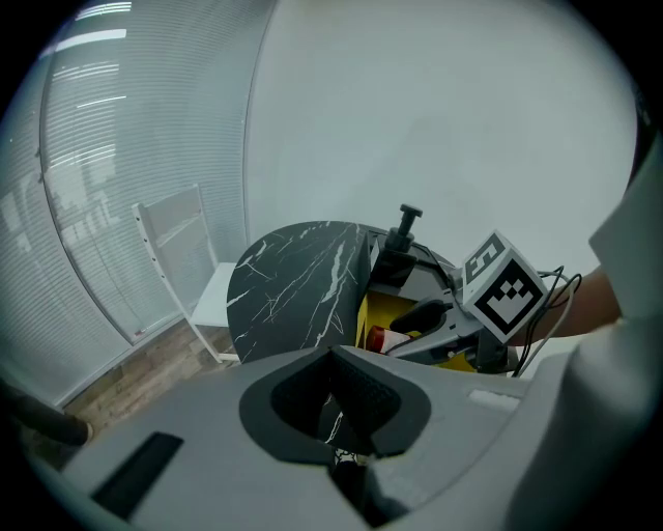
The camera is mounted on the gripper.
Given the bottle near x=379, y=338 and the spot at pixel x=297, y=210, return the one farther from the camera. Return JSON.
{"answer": "spot at pixel x=297, y=210"}
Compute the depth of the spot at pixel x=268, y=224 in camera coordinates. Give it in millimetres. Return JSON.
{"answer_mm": 1064}
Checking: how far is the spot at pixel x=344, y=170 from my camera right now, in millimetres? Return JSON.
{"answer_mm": 748}
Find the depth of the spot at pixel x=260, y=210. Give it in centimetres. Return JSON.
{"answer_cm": 102.4}
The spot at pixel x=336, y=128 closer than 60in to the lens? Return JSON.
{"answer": true}
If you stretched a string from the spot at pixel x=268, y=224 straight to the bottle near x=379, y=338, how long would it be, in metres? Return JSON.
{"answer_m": 1.091}
